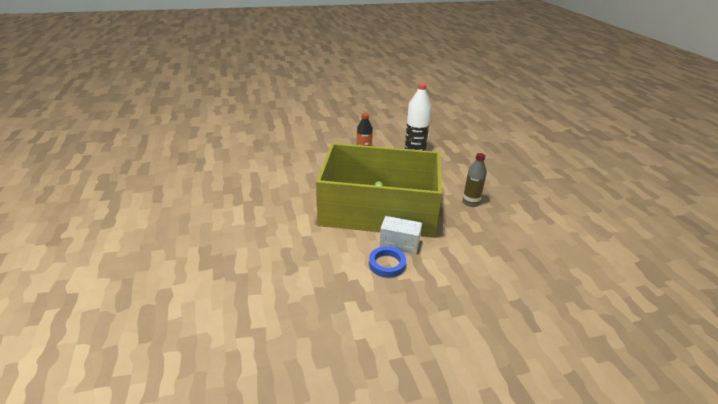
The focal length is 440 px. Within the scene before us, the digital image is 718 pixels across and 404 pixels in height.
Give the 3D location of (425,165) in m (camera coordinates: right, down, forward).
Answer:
(0.234, -0.127, 1.537)

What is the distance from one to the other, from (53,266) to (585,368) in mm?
1430

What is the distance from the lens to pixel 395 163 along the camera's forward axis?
1549 mm

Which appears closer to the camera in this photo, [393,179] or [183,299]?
[183,299]

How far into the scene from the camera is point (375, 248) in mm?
1312

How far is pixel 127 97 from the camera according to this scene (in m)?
2.267

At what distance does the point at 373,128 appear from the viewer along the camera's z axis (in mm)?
2038

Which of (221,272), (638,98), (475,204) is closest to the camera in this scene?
(221,272)

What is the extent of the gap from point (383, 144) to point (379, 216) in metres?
0.610

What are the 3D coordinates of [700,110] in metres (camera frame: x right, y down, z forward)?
(1.804, -0.484, 2.320)

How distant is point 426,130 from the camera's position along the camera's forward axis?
5.649ft

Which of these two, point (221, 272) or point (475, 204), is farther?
point (475, 204)

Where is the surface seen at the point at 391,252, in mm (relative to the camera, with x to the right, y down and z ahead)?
(97, 152, 1313)

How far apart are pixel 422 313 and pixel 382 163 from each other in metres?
0.599

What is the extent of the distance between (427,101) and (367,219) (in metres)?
0.562

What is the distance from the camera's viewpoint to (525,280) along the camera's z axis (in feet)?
4.105

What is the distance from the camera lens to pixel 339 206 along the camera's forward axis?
1.376 meters

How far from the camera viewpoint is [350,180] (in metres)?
1.613

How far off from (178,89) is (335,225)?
1.479 metres

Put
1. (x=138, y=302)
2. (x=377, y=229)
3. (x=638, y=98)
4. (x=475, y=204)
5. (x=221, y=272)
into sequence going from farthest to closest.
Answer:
1. (x=638, y=98)
2. (x=475, y=204)
3. (x=377, y=229)
4. (x=221, y=272)
5. (x=138, y=302)

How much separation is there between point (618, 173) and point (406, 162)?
2.944ft

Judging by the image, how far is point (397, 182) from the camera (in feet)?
5.220
